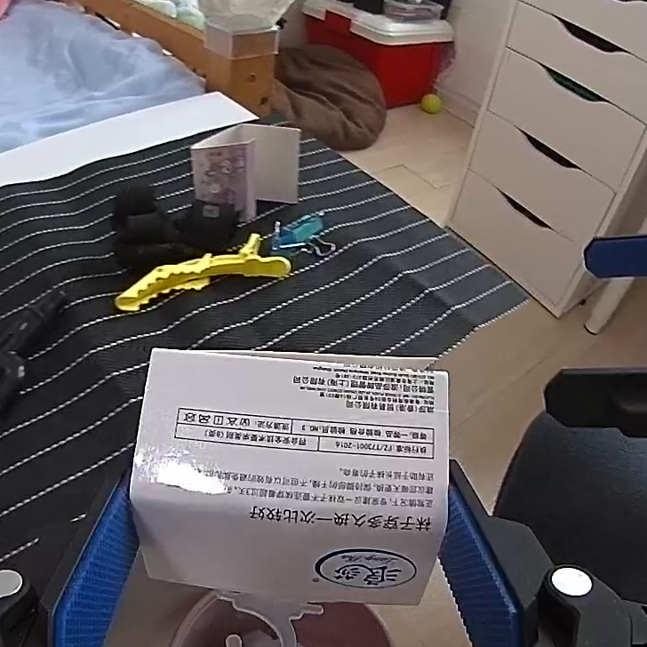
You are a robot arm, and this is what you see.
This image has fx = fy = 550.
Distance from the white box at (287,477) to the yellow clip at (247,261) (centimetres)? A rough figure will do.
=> 24 centimetres
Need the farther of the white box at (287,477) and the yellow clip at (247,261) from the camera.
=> the yellow clip
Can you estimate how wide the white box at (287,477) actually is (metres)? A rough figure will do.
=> 0.06 metres
